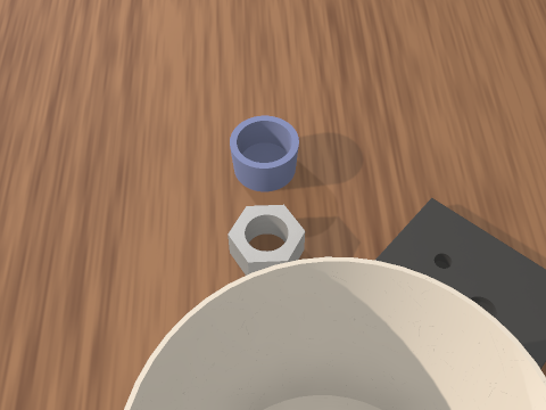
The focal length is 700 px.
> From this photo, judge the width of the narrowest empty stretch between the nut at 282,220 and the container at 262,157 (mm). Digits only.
20
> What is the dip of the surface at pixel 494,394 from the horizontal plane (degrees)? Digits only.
84
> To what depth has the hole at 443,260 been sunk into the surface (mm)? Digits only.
7
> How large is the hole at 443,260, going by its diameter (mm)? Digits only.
8
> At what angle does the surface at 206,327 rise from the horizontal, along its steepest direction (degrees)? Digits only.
86
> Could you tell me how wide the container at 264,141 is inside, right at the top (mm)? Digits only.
29
